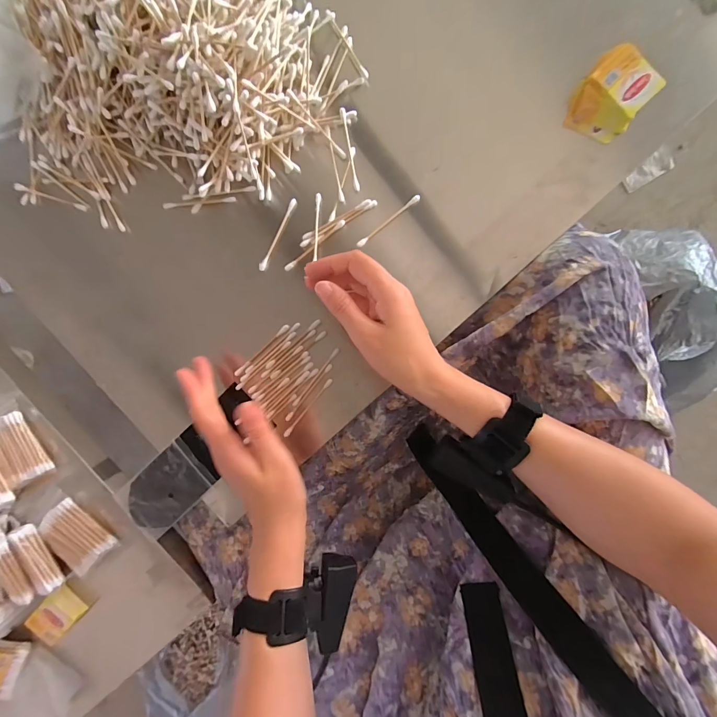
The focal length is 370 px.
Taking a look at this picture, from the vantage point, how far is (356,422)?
40.8 cm

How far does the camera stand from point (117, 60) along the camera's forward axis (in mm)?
308

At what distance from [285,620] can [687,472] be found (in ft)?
3.334

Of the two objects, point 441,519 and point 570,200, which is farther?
point 441,519

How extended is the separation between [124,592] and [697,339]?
1.039 m

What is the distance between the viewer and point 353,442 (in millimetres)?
411

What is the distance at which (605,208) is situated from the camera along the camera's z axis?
31.09 inches

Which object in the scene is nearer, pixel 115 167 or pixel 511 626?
pixel 511 626

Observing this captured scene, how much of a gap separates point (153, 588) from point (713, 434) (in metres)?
1.099

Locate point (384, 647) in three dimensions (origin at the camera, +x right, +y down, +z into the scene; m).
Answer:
(0.024, 0.267, 0.342)

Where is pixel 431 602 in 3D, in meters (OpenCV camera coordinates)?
(0.073, 0.244, 0.369)

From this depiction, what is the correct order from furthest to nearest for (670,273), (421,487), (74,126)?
(670,273), (421,487), (74,126)

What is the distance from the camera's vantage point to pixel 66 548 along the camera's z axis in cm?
38.9

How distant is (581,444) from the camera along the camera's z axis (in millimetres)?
270

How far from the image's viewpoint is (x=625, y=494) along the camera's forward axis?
0.252 metres

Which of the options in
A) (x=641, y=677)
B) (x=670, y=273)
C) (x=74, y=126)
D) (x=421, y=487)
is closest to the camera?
(x=641, y=677)

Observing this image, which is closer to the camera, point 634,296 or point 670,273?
point 634,296

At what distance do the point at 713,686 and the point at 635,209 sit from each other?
83.5cm

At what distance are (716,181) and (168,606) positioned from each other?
1214 millimetres

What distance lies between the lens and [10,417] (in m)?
0.391

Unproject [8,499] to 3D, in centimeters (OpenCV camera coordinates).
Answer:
(-35.2, 14.2, 37.2)

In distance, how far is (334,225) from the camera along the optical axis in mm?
347

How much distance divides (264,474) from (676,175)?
101.3cm
